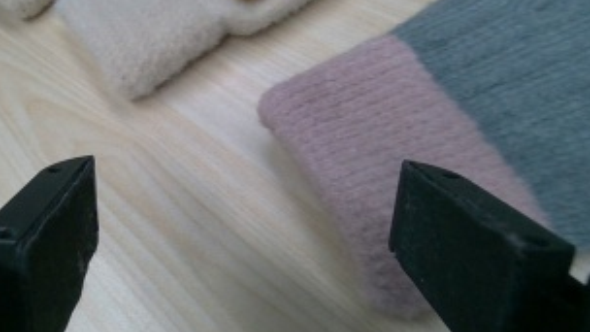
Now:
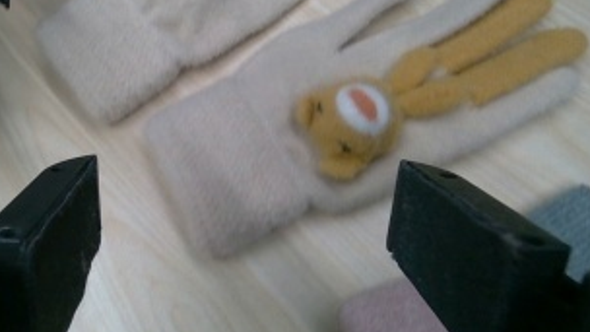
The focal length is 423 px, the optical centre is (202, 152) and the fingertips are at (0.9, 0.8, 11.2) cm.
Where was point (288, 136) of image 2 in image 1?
out of view
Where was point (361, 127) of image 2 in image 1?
out of view
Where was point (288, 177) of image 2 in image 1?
[199, 6]
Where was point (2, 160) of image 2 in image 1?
out of view
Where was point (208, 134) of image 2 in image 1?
out of view
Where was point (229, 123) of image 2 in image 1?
out of view
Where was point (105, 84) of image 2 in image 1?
out of view
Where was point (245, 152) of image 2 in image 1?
out of view
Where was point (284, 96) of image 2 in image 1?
out of view
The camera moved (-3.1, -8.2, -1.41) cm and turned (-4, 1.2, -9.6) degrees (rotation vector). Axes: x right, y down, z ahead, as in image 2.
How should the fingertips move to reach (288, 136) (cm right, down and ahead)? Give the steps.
Match in image 1: out of view, so can't triangulate
Depth by eye ~ 19.2 cm
Right of the camera = (x - centre x) * depth / focal length = (288 - 202) * 19.2 / 423 = 3.9 cm
Down from the camera = (y - centre y) * depth / focal length = (136 - 152) * 19.2 / 423 = -0.7 cm
From the fingertips = (right, down, depth) - fingertips = (3.9, -0.7, 19.2) - (0.9, 0.8, 11.2) = (3.0, -1.5, 8.0) cm
Between the fingers? no
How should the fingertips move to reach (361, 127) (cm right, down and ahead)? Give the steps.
Match in image 1: out of view, so can't triangulate
Depth by eye ~ 16.8 cm
Right of the camera = (x - centre x) * depth / focal length = (361 - 202) * 16.8 / 423 = 6.3 cm
Down from the camera = (y - centre y) * depth / focal length = (127 - 152) * 16.8 / 423 = -1.0 cm
From the fingertips = (right, down, depth) - fingertips = (6.3, -1.0, 16.8) - (0.9, 0.8, 11.2) = (5.4, -1.8, 5.6) cm
Between the fingers? no
